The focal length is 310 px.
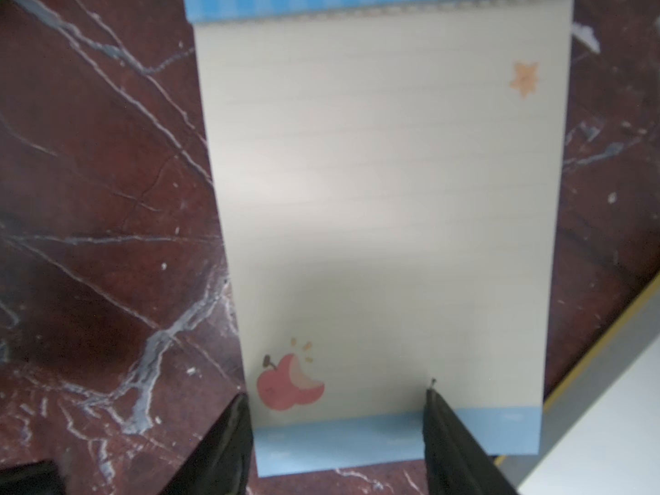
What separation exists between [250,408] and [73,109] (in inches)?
3.91

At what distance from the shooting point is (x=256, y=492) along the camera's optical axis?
12.3 cm

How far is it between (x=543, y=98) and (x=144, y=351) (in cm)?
14.1

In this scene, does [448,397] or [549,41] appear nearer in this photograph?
[549,41]

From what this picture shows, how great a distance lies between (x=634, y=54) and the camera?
87mm

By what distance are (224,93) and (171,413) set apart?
105 millimetres

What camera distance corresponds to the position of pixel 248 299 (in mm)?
88

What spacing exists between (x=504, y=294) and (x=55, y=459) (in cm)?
16.7

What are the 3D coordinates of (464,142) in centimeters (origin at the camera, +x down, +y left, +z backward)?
(-2.5, -3.5, -7.8)

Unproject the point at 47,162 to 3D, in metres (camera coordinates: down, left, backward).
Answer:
(-0.025, 0.087, -0.095)

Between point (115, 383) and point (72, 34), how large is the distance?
105 millimetres

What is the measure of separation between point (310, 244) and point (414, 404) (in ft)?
0.188

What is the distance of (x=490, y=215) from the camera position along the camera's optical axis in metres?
0.082

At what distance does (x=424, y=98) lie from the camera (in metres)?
0.075

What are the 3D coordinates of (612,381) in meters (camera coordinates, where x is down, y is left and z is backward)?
(0.040, -0.090, -0.098)

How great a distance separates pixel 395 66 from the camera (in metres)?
0.073

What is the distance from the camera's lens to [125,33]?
8.6cm

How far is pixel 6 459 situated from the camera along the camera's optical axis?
120 mm

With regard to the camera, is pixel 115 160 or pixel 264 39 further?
pixel 115 160

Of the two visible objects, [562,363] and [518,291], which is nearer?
[518,291]

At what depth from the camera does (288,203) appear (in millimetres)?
81
